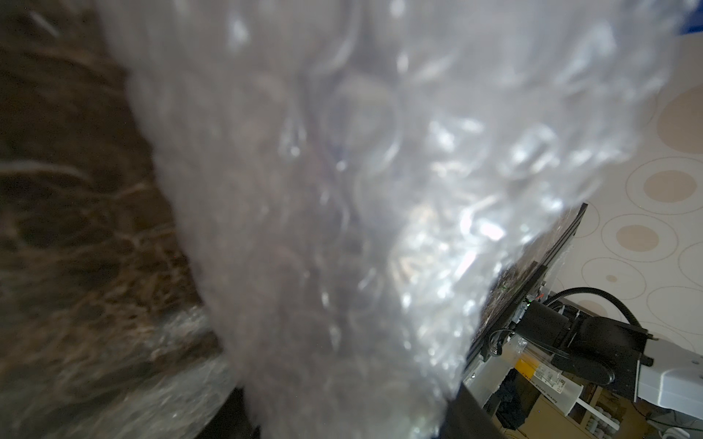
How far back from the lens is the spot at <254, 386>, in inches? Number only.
2.4
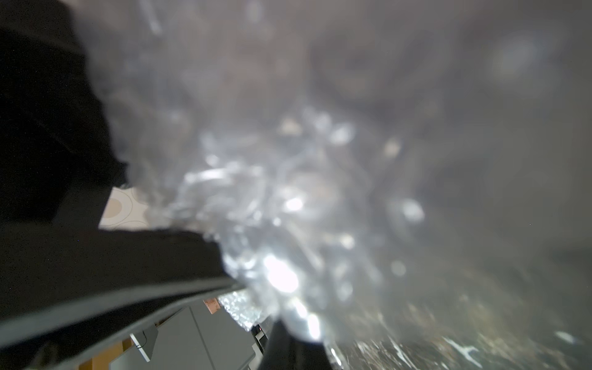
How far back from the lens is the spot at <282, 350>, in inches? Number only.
2.5
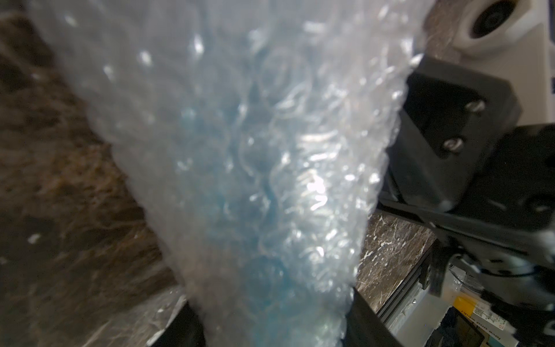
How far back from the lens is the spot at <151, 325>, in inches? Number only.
3.7
